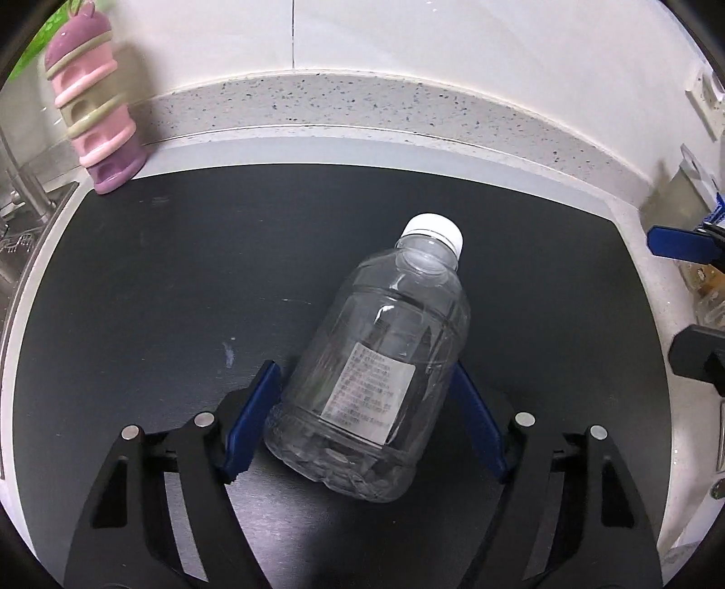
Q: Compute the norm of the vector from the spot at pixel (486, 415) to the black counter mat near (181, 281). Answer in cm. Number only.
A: 17.9
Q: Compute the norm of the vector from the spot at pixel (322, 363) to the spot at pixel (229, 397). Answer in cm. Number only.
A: 3.6
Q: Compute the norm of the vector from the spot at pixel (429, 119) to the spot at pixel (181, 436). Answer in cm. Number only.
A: 30.3
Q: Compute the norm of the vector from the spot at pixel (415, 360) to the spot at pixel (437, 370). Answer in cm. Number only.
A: 1.1
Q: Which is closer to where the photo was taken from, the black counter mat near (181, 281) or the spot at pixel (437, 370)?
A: spot at pixel (437, 370)
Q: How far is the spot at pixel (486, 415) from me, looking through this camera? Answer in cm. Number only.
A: 7.7
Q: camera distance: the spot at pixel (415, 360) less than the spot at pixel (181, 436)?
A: No
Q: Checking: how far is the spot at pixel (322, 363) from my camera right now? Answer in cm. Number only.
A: 9.7
